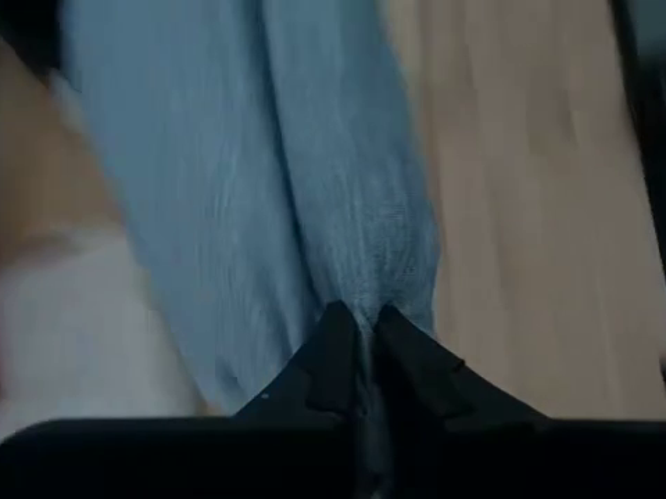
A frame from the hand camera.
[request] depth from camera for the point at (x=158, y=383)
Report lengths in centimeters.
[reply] 40.5 centimeters, roughly.
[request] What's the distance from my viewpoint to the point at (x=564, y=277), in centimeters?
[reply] Estimated at 43.5 centimeters.
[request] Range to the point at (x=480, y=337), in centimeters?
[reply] Estimated at 43.1 centimeters.
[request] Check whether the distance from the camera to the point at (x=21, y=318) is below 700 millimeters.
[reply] Yes
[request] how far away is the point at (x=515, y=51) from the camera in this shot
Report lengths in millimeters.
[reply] Somewhere near 492 millimeters.
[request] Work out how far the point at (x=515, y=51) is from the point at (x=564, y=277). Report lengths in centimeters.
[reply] The distance is about 25.2 centimeters.
